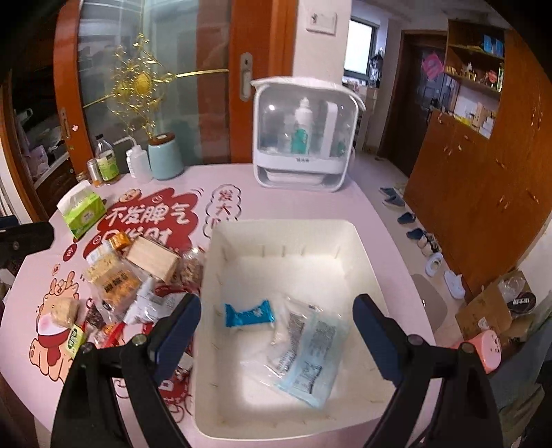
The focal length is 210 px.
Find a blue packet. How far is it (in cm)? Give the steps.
Location: (259, 315)
Edge pixels: (225, 316), (272, 311)
Apparent span = sqrt((272 - 225)^2 + (316 - 311)^2) = 47 px
True span: about 7.3 cm
Distance = focal length * true span / apparent span = 210 * 7.3 / 47 = 32.6 cm
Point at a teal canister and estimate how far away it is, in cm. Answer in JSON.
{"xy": [165, 159], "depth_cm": 55.8}
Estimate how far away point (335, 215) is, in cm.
51.7
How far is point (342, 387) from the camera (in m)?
0.243
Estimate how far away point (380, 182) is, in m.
2.214
